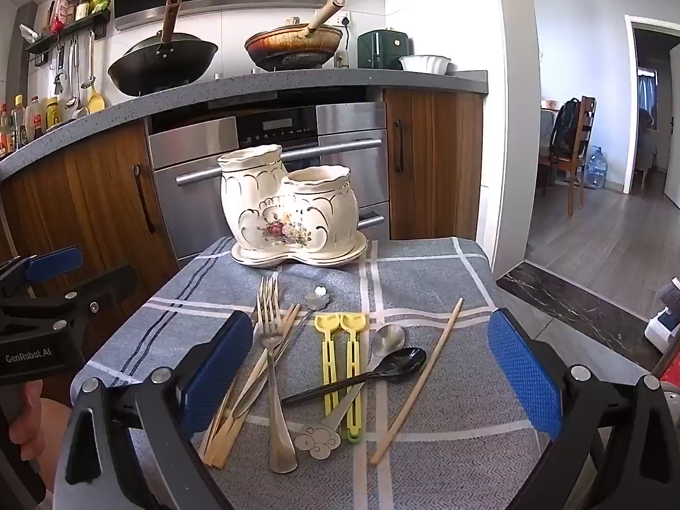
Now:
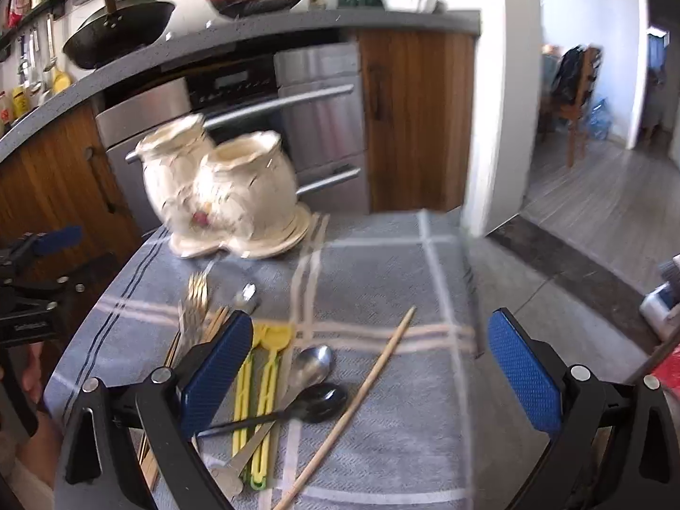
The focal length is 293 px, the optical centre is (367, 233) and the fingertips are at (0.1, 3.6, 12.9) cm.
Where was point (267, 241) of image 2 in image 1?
[335, 252]
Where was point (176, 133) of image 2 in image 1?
[260, 154]
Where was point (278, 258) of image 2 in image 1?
[342, 268]
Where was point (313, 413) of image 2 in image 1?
[398, 372]
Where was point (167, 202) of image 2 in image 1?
[246, 211]
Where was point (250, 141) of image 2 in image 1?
[321, 170]
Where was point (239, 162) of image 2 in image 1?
[323, 181]
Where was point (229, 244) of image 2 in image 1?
[298, 254]
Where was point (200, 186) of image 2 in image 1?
[281, 198]
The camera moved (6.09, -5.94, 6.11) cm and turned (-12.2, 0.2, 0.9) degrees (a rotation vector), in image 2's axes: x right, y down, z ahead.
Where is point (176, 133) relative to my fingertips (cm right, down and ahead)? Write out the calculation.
Match in image 1: (260, 154)
Lens distortion: too large to triangulate
Depth ≈ 22.4 cm
Right of the camera ≈ -18.2 cm
Down from the camera ≈ -9.5 cm
From the fingertips = (right, down, depth) − fingertips = (-18.2, -9.5, 22.4) − (0.1, 3.6, 12.9) = (-18.3, -13.1, 9.5) cm
Between the fingers? no
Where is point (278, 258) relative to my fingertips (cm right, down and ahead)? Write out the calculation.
Match in image 1: (342, 268)
Lens distortion: small
With the camera's turn undone = (342, 268) rotated by (12.2, -0.2, -0.9) degrees = (341, 206)
Parallax in x = 341 − 278 = 63 px
Pixels from centre = 341 − 367 = -26 px
Depth = (focal length × move right − pixels from centre × move ahead) ÷ parallax = (293 × 6.09 − (-26) × 6.11) ÷ 63 = (1784.37 − (-158.86)) ÷ 63 = 1943.23 ÷ 63 = 30.8 cm
Right of the camera ≈ -9.6 cm
Down from the camera ≈ 2.7 cm
From the fingertips = (right, down, depth) − fingertips = (-9.6, 2.7, 30.8) − (0.1, 3.6, 12.9) = (-9.7, -0.9, 17.9) cm
Between the fingers? no
